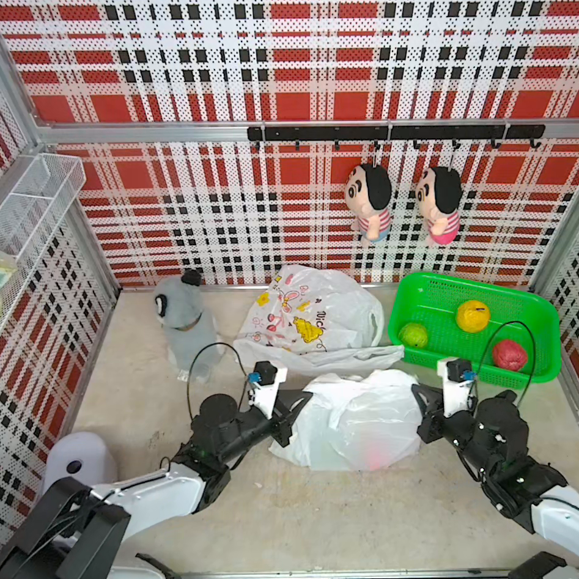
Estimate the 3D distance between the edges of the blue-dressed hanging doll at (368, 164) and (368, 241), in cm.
16.0
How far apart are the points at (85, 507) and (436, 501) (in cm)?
63.8
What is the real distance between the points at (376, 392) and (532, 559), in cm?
35.4
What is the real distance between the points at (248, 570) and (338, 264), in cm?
78.7
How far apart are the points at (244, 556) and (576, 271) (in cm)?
100.9
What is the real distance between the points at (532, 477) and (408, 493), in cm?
30.2
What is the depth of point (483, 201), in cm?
108.3
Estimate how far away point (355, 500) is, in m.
0.871
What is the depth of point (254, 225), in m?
1.131
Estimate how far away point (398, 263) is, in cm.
125.1
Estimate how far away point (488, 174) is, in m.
1.023
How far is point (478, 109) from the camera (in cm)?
90.2
